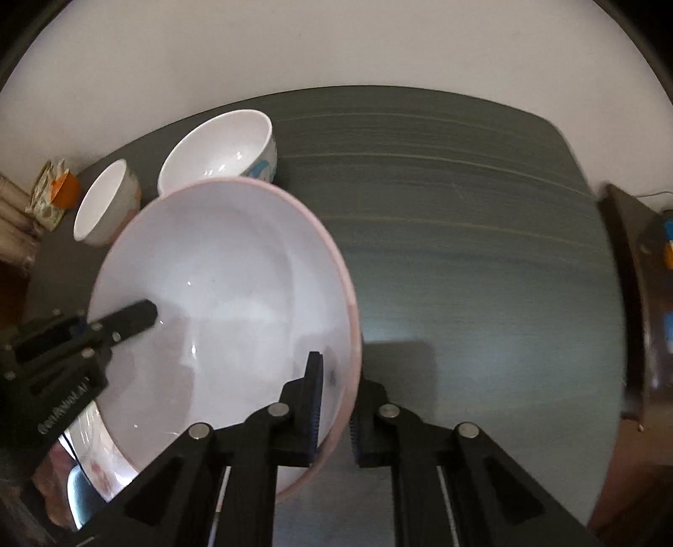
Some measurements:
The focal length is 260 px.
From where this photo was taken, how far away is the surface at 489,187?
~19.1 centimetres
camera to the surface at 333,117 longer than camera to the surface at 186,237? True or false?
true
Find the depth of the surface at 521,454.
~12.6 centimetres
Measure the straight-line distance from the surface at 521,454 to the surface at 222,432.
~20.1 centimetres
